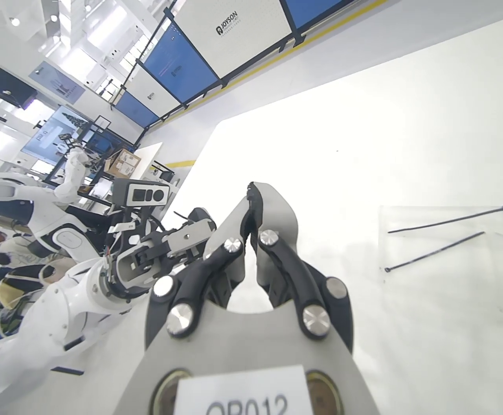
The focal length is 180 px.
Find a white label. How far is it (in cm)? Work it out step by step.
Pixel: (278, 391)
Edges: (177, 390), (307, 390)
Apparent size = 307 - 177 = 130 px
Real size ~ 3.3 cm
Depth = focal length * real size / apparent size = 180 * 3.3 / 130 = 4.6 cm
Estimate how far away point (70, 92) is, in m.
3.401
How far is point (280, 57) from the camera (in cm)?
212.0
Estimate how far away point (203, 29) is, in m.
2.066
